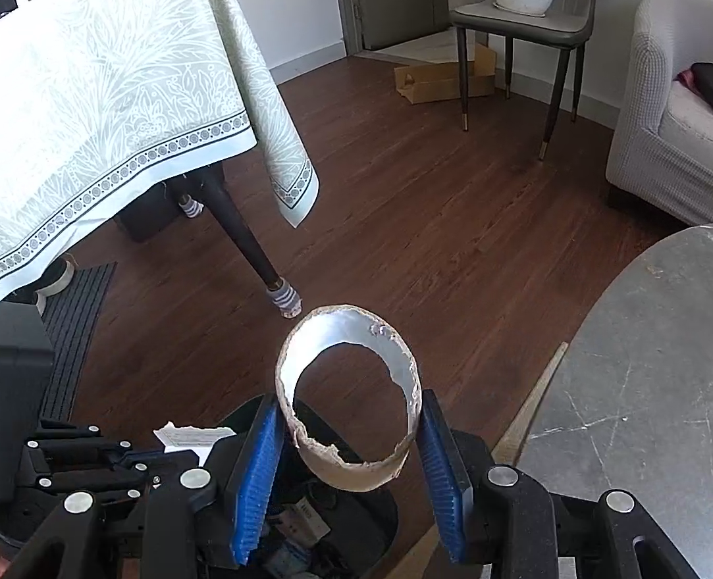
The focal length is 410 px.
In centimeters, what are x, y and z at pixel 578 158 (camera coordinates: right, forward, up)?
(74.2, 115.5, 43.8)

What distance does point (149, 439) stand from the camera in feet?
2.26

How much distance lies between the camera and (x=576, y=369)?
15.2cm

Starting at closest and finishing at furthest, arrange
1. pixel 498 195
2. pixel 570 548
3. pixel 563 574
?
pixel 570 548
pixel 563 574
pixel 498 195

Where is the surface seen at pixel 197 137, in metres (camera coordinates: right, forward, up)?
(-0.188, 0.431, 0.181)

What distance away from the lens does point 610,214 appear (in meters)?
0.96

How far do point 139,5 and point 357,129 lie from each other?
3.727ft

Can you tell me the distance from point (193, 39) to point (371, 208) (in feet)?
2.44

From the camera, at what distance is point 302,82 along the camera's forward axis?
1.80 metres

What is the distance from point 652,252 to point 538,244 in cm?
78.4

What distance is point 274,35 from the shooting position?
168.7cm

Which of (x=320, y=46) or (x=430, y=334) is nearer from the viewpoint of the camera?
(x=430, y=334)

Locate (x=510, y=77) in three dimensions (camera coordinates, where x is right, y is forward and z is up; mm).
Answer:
(629, 1397, 861)

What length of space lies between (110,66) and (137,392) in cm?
67.3

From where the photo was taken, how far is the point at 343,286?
89.7 cm

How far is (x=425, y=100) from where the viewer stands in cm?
148.7

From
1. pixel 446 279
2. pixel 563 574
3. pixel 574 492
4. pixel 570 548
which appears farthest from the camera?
pixel 446 279

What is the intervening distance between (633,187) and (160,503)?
1.12 meters

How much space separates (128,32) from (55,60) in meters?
0.08

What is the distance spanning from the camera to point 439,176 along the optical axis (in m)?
1.14

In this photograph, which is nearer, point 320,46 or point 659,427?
point 659,427

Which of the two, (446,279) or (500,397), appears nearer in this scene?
(500,397)

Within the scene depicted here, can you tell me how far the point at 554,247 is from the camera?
2.969 feet
